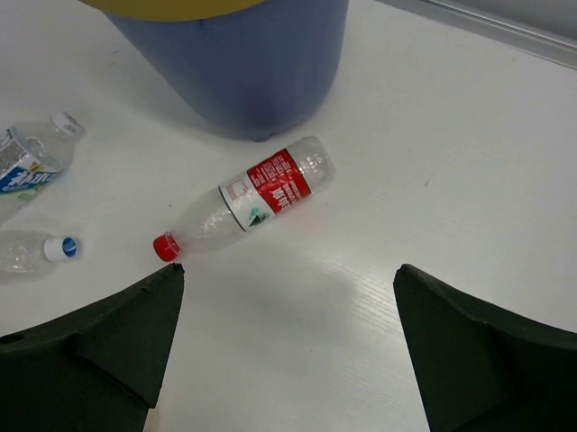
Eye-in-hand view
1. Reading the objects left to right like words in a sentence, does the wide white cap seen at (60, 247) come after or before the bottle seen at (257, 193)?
before
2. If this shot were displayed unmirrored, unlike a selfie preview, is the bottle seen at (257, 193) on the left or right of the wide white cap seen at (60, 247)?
right
